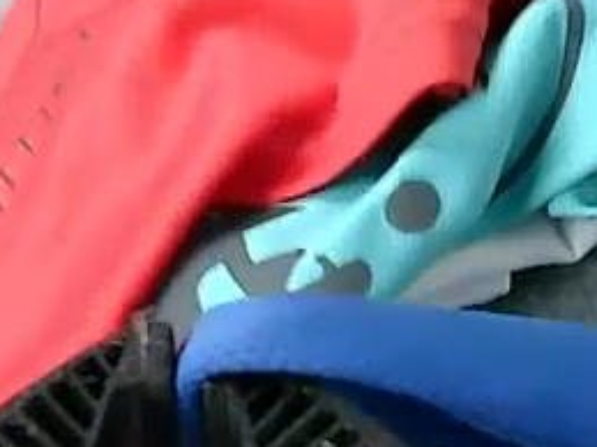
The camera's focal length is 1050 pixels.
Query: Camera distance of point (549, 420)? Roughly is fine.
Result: Its depth is about 13 cm.
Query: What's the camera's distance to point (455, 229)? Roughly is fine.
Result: 17 cm or so.
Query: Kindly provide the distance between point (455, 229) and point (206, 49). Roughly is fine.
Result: Around 6 cm.
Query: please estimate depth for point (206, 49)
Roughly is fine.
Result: 19 cm, roughly.
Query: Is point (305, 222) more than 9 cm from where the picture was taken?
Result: Yes.
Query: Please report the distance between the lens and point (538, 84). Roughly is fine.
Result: Its depth is about 18 cm.
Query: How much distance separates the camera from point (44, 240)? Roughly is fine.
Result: Around 20 cm.
